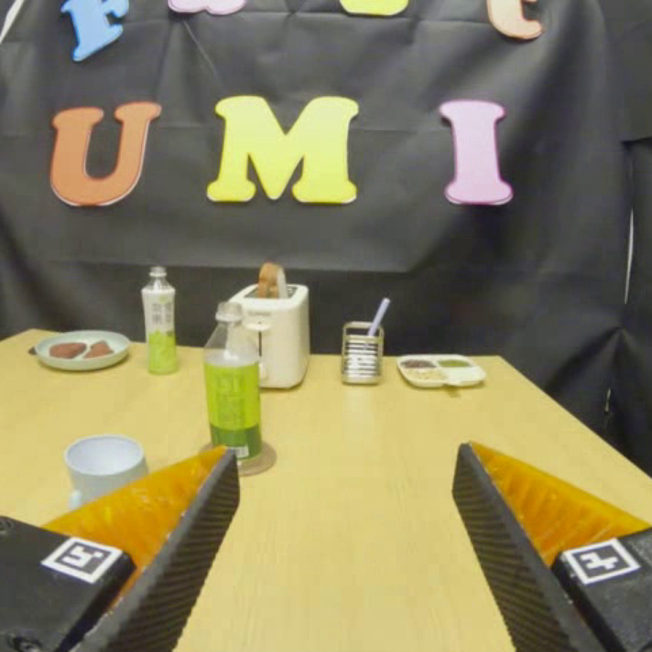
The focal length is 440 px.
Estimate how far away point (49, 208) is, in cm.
95.2
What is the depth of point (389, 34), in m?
0.986
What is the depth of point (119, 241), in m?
0.976
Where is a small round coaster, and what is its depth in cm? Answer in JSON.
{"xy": [252, 457], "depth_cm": 47.7}
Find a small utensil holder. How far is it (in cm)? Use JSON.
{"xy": [362, 350], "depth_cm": 79.7}
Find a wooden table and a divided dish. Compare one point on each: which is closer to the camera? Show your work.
Wooden table: pixel (355, 556), depth ≈ 30.7 cm
Divided dish: pixel (441, 370), depth ≈ 79.9 cm
Comparison: 30.7 < 79.9
Answer: wooden table
